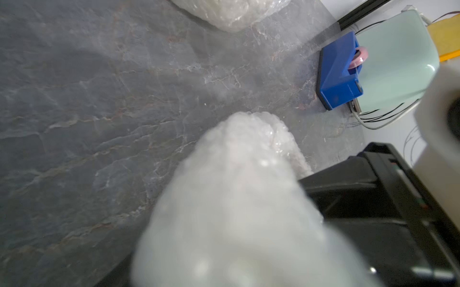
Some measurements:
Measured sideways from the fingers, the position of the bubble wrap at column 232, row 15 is 3 millimetres right.
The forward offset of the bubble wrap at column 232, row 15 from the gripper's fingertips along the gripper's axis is 85 millimetres.
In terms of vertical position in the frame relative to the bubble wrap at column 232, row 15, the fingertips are further down.
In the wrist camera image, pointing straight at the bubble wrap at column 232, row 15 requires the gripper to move up.
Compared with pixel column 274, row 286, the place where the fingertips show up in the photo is higher.
